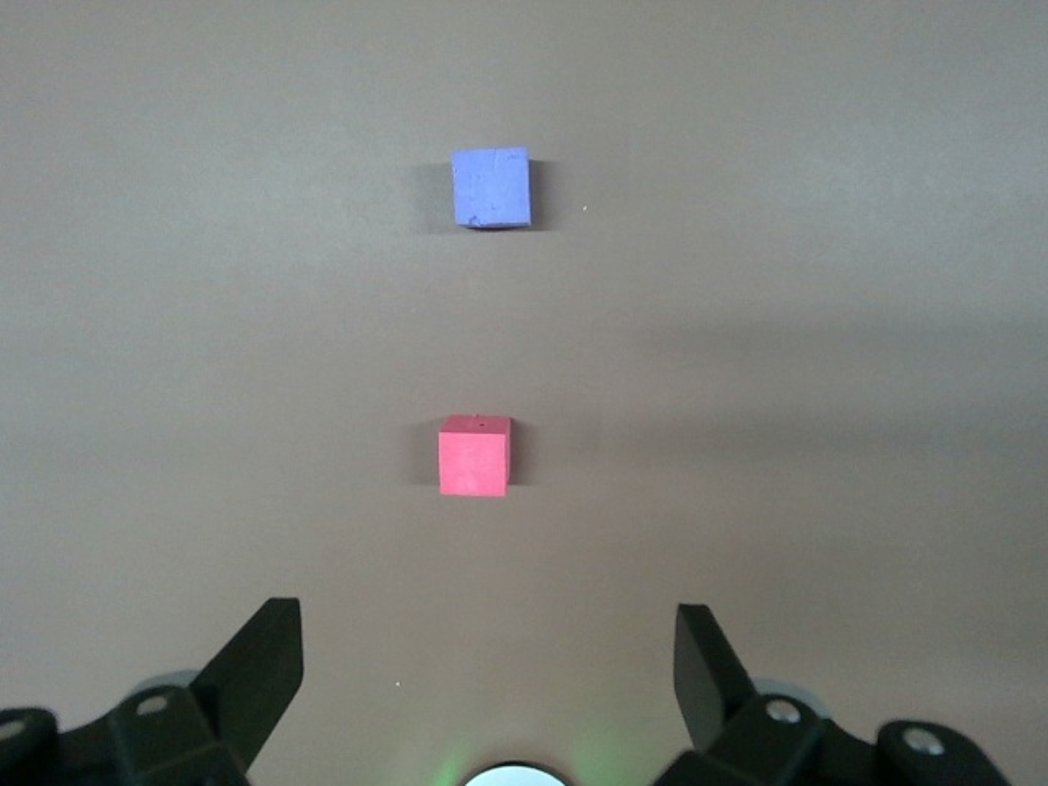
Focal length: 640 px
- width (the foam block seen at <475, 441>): 63mm.
